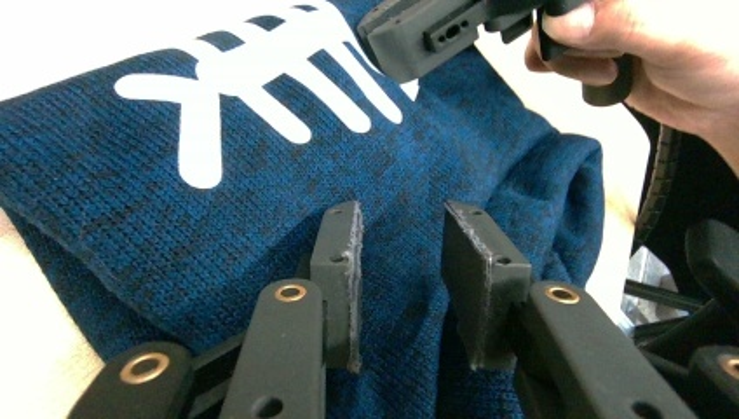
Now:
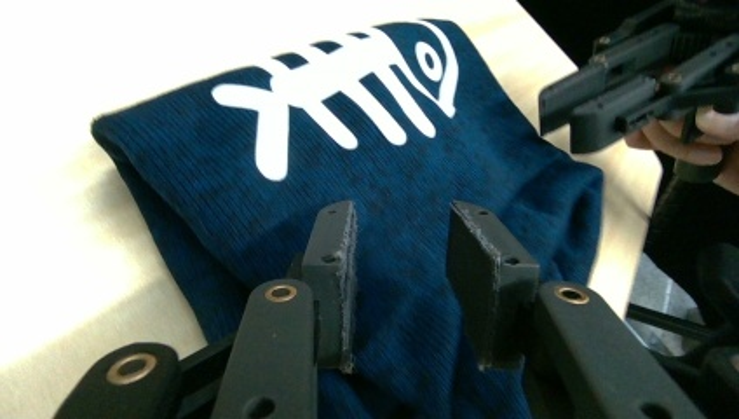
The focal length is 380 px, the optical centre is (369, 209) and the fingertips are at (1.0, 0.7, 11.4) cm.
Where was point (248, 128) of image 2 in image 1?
[166, 126]
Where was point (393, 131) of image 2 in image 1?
[354, 118]
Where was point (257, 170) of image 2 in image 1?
[180, 179]
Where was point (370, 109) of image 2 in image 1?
[324, 93]
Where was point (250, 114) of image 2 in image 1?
[168, 108]
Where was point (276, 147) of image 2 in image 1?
[205, 148]
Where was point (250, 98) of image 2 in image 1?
[168, 88]
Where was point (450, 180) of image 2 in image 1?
[423, 174]
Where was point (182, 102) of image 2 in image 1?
[68, 98]
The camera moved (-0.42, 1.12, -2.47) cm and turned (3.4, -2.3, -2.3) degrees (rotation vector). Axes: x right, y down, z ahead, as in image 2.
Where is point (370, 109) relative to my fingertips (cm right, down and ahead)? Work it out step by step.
Match in image 1: (324, 93)
Lens distortion: too large to triangulate
Depth ~ 15.0 cm
Right of the camera = (x - centre x) * depth / focal length = (370 - 369) * 15.0 / 380 = 0.0 cm
Down from the camera = (y - centre y) * depth / focal length = (109 - 209) * 15.0 / 380 = -3.9 cm
From the fingertips = (right, down, depth) - fingertips = (0.0, -3.9, 15.0) - (1.0, 0.7, 11.4) = (-1.0, -4.6, 3.6) cm
Between the fingers? no
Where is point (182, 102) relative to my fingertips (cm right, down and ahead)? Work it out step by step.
Match in image 1: (68, 98)
Lens distortion: small
Without the rotation = (68, 98) rotated by (-3.4, 2.3, 2.3) degrees = (101, 114)
Shift in x = 101 - 182 = -81 px
Pixels from centre = 101 - 369 = -268 px
Depth = (focal length * move right - pixels from centre * move ahead) / shift = (380 * (-0.42) - (-268) * (-2.47)) / (-81) = (-159.6 - 661.96) / (-81) = -821.56 / (-81) = 10.1 cm
Right of the camera = (x - centre x) * depth / focal length = (182 - 369) * 10.1 / 380 = -5.0 cm
Down from the camera = (y - centre y) * depth / focal length = (102 - 209) * 10.1 / 380 = -2.8 cm
From the fingertips = (right, down, depth) - fingertips = (-5.0, -2.8, 10.1) - (1.0, 0.7, 11.4) = (-6.0, -3.5, -1.3) cm
Between the fingers? no
